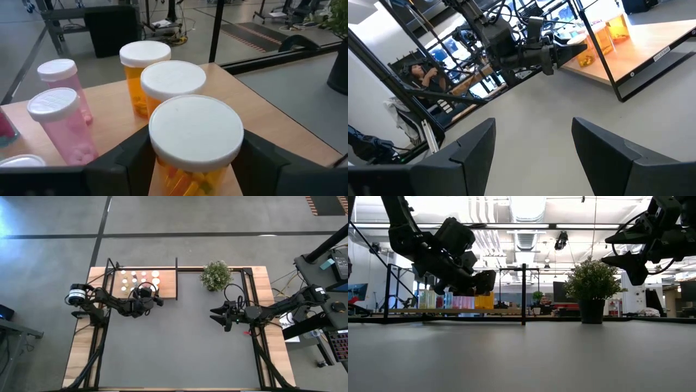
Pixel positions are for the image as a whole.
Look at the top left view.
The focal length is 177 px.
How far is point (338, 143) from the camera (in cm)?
21.4
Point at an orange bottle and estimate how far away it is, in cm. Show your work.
Location: (196, 137)
Endpoints: (151, 145), (241, 145)
Apparent size = 241 − 151 = 90 px
True size ≈ 3.8 cm
Distance from the camera = focal length × true size / apparent size = 177 × 3.8 / 90 = 7.5 cm
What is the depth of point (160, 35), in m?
2.967
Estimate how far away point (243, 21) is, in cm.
355.5
